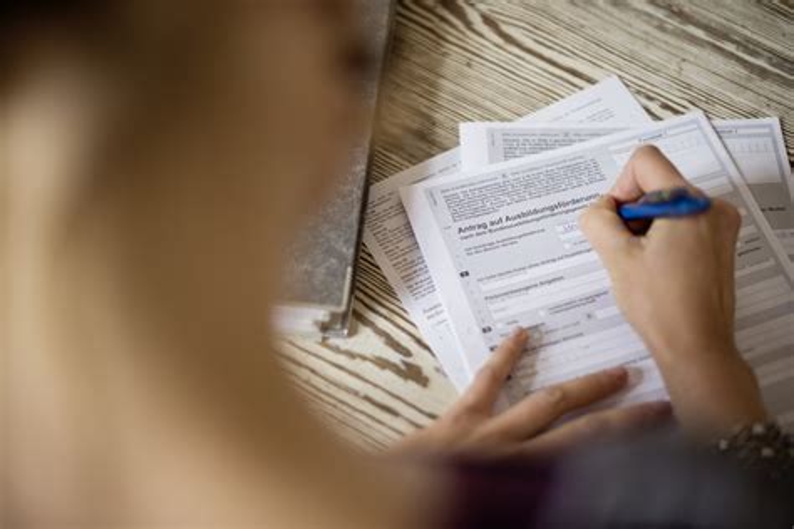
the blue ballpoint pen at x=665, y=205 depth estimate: 69.6 cm
